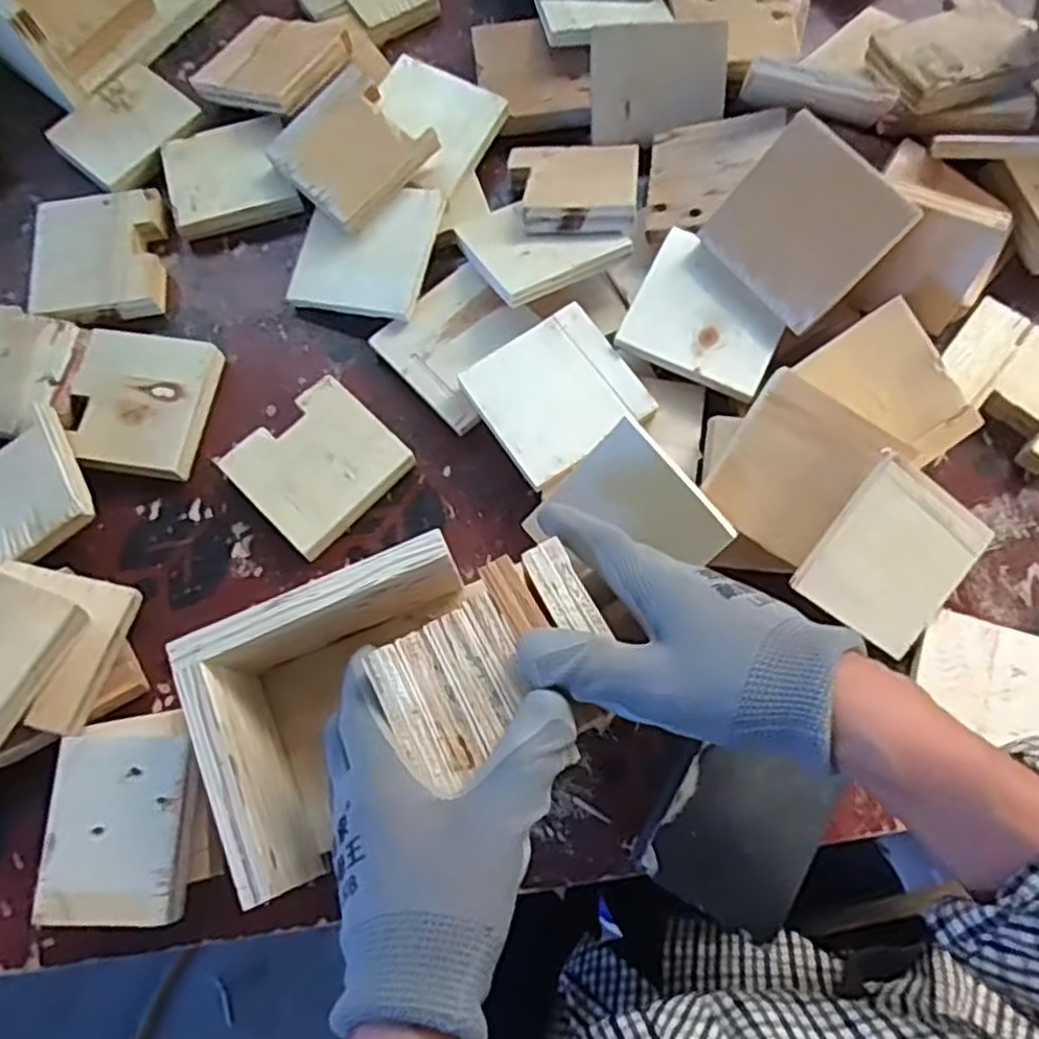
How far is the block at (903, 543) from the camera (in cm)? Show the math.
Endpoints: (945, 491), (843, 625)
True size ≈ 9.4 cm
Size in the image = √((945 - 843)² + (625 - 491)²) = 168 px
Focal length ≈ 760 px
Distance = focal length · true size / size in the image = 760 · 9.4 / 168 = 42.5 cm
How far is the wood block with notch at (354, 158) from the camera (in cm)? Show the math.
Endpoints: (433, 130), (340, 226)
True size ≈ 9.0 cm
Size in the image = √((433 - 340)² + (226 - 130)²) = 134 px
Distance = focal length · true size / size in the image = 760 · 9.0 / 134 = 51.0 cm
